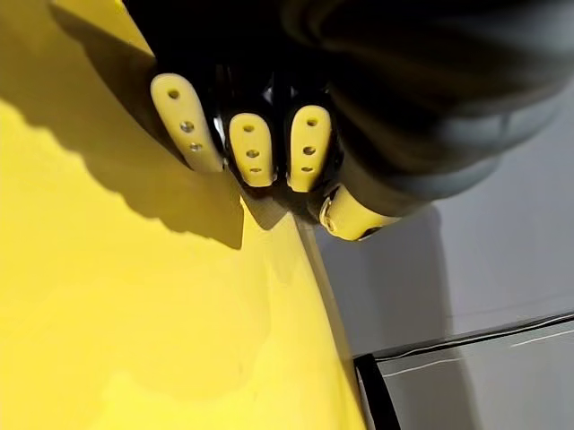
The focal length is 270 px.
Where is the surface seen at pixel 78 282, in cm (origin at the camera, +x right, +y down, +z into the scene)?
(-5.3, 1.5, 6.7)

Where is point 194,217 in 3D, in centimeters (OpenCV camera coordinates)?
(-3.7, -0.2, 10.0)

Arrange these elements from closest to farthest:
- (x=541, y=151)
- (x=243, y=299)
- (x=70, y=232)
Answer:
(x=70, y=232) < (x=243, y=299) < (x=541, y=151)

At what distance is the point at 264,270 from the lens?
14.5cm

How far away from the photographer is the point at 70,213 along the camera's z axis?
0.221ft

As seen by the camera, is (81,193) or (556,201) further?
(556,201)

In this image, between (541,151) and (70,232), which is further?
(541,151)

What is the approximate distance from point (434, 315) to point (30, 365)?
2.546 ft

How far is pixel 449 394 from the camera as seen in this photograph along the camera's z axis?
0.70m

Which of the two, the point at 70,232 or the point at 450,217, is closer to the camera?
the point at 70,232

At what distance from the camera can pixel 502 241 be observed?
651 mm

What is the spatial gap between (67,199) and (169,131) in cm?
3.3

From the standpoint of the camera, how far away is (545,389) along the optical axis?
0.69 metres

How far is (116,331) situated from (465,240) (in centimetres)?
74.1

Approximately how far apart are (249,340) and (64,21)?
11.9 centimetres

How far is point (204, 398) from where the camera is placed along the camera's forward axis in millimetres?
86

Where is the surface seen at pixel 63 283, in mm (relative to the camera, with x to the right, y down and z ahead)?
(-54, 14, 63)

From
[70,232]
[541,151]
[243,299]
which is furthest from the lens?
[541,151]

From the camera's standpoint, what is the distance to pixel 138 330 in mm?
79

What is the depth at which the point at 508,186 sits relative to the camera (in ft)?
2.07

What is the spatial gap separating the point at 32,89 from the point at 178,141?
3.5cm

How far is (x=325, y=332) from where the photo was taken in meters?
0.22
